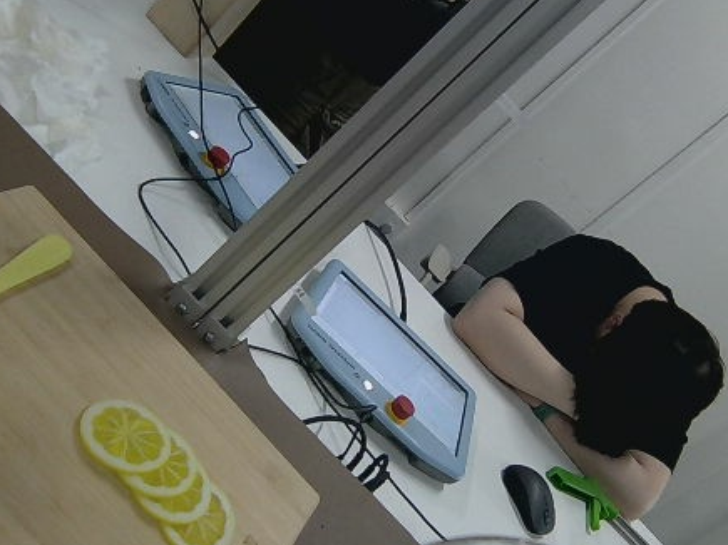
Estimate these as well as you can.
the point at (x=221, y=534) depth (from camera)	0.5 meters
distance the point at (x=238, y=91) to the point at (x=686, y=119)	1.6 meters
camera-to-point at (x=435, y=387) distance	1.1 meters
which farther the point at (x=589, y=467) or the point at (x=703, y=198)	the point at (x=703, y=198)
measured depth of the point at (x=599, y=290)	1.4 meters
